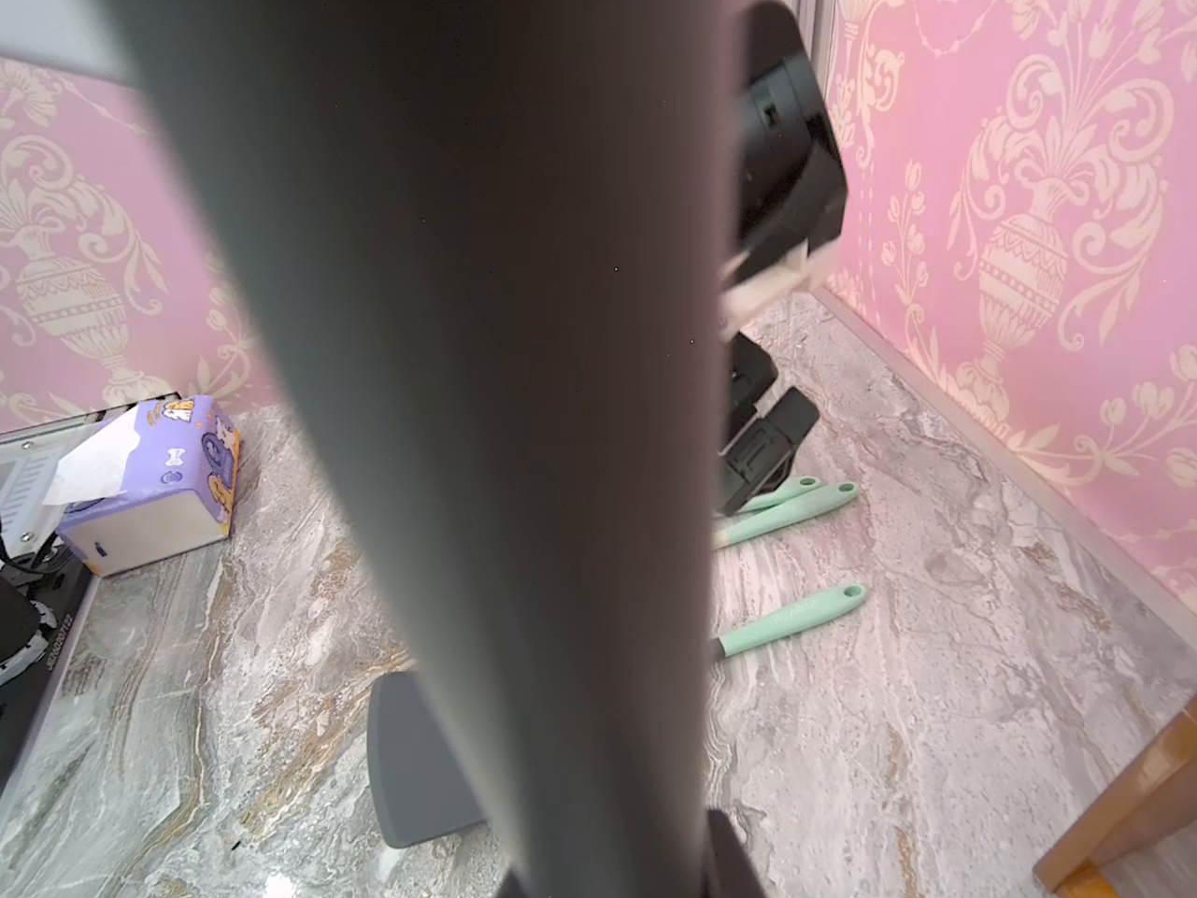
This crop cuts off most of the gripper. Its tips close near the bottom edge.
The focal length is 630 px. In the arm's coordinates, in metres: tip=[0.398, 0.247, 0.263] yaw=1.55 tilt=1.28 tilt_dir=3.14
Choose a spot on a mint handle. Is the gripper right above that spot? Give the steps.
Mint handle: pixel (841, 600)
Where the gripper would land: (625, 845)
Gap right in the picture ≈ 0.128 m
Gap up in the picture ≈ 0.226 m
Picture right, in the arm's axes = (cos(yaw), sin(yaw)) = (cos(1.55), sin(1.55)) = (0.021, 1.000)
Picture up, in the arm's axes = (-sin(yaw), cos(yaw)) = (-1.000, 0.021)
Move = gap right × picture right + gap up × picture up = 0.128 × (0.021, 1.000) + 0.226 × (-1.000, 0.021) = (-0.223, 0.133) m
Goal = tip + move = (0.398, 0.247) + (-0.223, 0.133) = (0.175, 0.380) m
Distance to move = √((-0.223)² + 0.133²) = 0.260 m
Lined up (within 0.02 m)? 0.260 ≥ 0.02, so no
